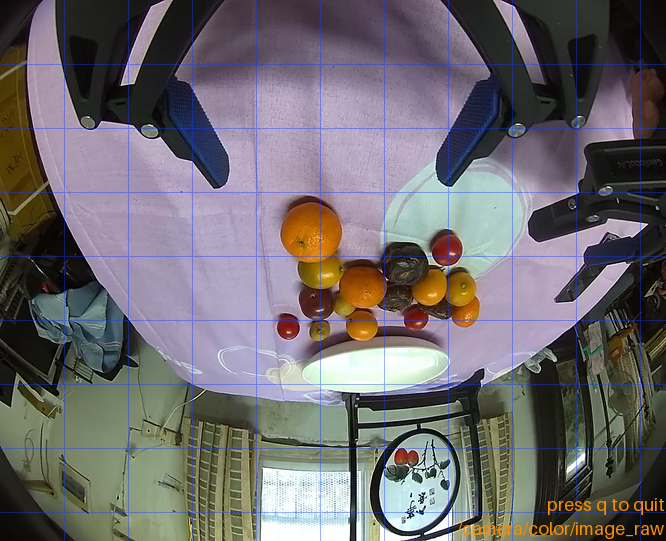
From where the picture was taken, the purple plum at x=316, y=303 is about 254mm away.
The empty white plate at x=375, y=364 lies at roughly 440mm from the camera.
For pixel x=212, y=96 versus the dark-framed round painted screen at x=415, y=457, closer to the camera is pixel x=212, y=96.
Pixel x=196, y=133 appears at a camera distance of 76mm.
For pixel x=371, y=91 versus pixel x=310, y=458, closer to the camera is pixel x=371, y=91.
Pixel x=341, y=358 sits 409mm from the camera.
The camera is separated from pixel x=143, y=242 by 221mm.
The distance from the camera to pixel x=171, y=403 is 897mm.
